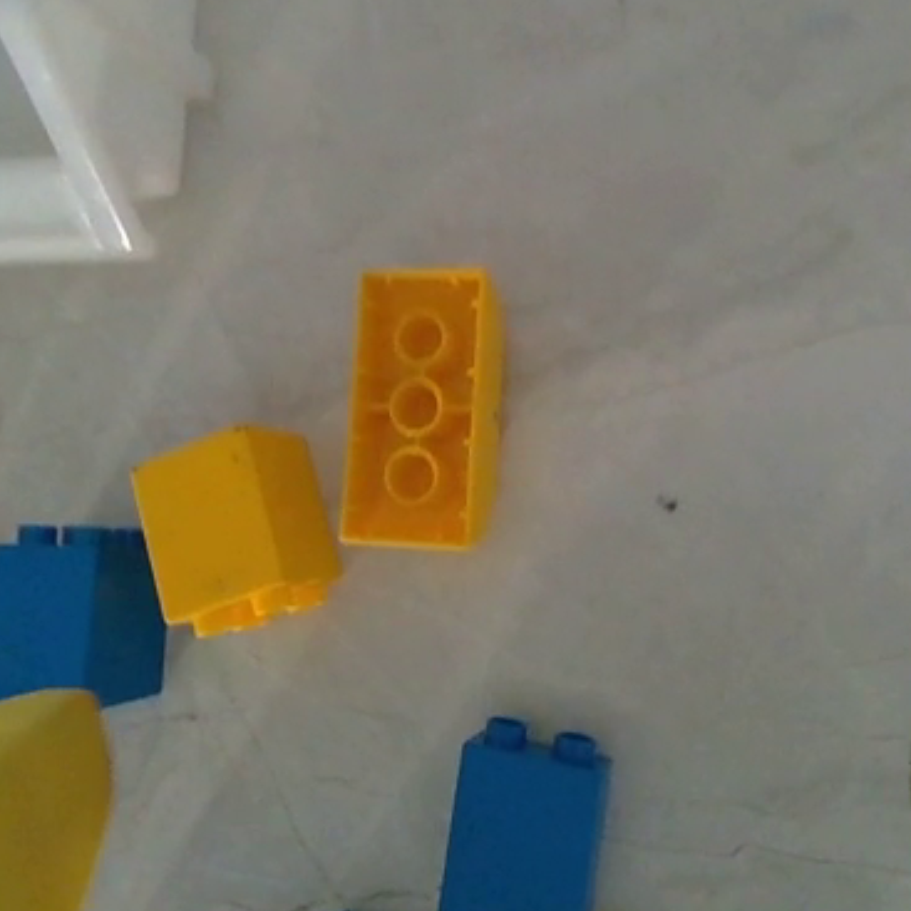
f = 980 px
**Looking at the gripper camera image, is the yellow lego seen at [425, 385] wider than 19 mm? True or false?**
True.

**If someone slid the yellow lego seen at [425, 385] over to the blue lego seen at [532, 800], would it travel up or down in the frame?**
Down.

